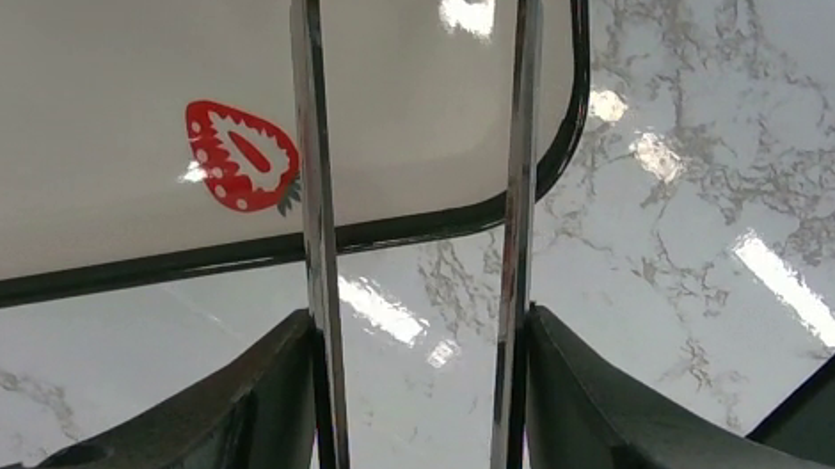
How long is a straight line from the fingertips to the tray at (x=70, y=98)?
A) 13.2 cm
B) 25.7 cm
A
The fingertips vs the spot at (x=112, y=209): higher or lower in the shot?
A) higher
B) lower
B
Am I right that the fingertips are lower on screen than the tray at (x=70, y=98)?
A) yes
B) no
A
